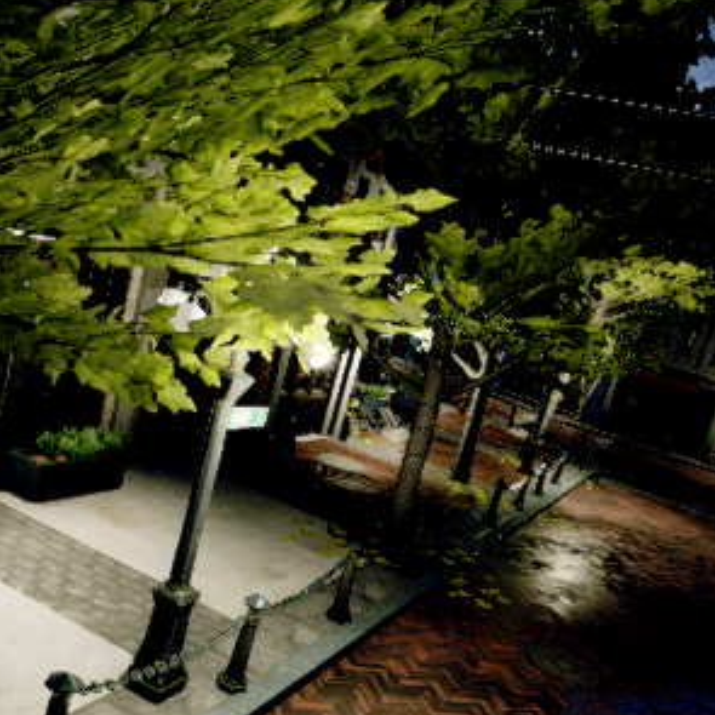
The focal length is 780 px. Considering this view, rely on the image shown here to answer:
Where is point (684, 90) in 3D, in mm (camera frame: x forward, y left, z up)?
(10124, -4191, 3346)

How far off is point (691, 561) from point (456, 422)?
1007 cm

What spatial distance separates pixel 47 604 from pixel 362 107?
6515mm

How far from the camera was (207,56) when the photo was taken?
3142 millimetres

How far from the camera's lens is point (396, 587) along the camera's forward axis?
30.9 feet

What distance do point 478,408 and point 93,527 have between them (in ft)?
29.5

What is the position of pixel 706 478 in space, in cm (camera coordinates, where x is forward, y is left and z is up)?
(2879, -1335, -471)

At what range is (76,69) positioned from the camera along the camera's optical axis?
9.97 ft

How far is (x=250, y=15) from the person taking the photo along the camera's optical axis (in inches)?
109

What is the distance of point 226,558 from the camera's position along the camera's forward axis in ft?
29.4

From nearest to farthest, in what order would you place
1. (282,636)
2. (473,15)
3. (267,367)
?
(282,636), (473,15), (267,367)

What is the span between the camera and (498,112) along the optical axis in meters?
8.64

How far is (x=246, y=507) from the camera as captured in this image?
10.9 m

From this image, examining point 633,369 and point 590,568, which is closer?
point 590,568

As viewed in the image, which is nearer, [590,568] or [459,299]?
[459,299]

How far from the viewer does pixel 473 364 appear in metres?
40.4

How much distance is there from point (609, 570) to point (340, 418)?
6.72 m

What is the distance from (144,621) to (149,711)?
139cm

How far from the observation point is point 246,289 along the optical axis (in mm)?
2590

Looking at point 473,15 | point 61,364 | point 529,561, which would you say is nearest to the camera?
point 61,364

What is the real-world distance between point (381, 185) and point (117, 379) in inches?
522

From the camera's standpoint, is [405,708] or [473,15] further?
[473,15]

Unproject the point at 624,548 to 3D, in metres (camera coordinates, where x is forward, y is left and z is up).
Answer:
(14.93, -5.31, -3.85)
